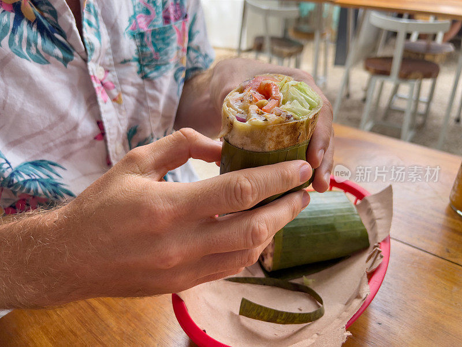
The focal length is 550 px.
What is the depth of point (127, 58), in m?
0.509
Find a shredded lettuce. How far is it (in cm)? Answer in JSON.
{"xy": [297, 98], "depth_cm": 37.7}
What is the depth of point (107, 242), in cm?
34.6
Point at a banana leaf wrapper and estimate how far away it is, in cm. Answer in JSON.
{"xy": [317, 234], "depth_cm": 47.2}
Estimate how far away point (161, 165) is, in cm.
36.8
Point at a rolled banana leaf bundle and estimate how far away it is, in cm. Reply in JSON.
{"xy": [267, 123], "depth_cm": 35.3}
